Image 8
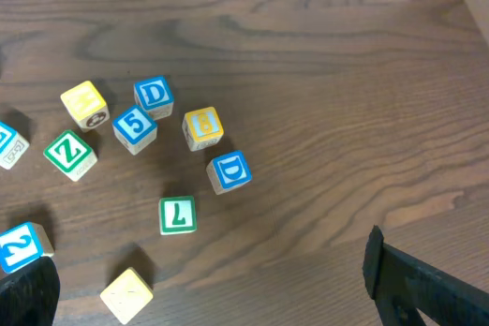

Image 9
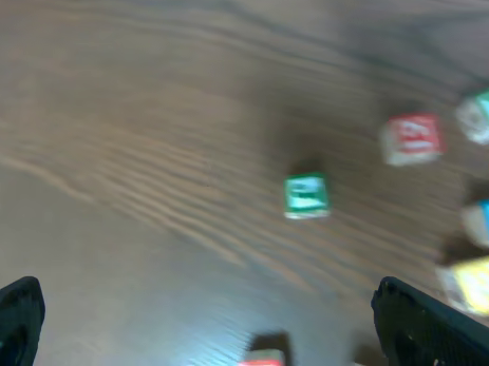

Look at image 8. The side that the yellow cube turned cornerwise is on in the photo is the left.
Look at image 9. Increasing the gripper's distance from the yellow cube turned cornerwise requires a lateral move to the left.
